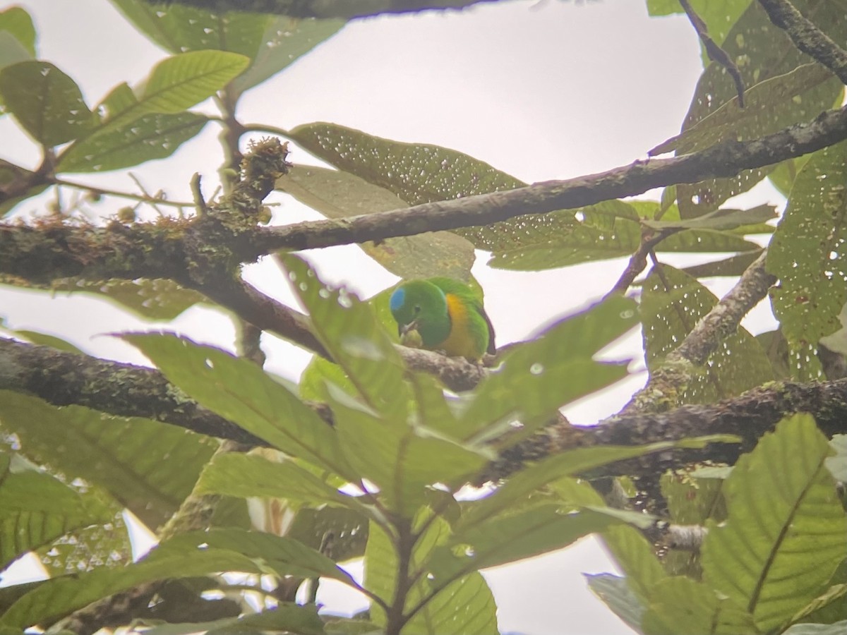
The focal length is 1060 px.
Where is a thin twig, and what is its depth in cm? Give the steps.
Location: (121, 194)
Opposite edges: (51, 180), (190, 206)
Apparent size = √((190 - 51)² + (206 - 180)²) = 141 px
Real size ≈ 11.1 cm
Depth = focal length × real size / apparent size = 1060 × 11.1 / 141 = 83.4 cm
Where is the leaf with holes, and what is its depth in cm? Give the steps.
Location: (412, 172)
Opposite edges: (296, 128), (533, 221)
Apparent size = √((533 - 296)² + (221 - 128)²) = 255 px
Real size ≈ 22.3 cm
Depth = focal length × real size / apparent size = 1060 × 22.3 / 255 = 92.7 cm
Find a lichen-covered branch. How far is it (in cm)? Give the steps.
Location: (703, 339)
Opposite edges: (637, 411), (766, 250)
Apparent size = √((766 - 637)² + (411 - 250)²) = 206 px
Real size ≈ 18.2 cm
Depth = focal length × real size / apparent size = 1060 × 18.2 / 206 = 93.7 cm
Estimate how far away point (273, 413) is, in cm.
53.6
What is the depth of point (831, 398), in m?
0.706
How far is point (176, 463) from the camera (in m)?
0.718
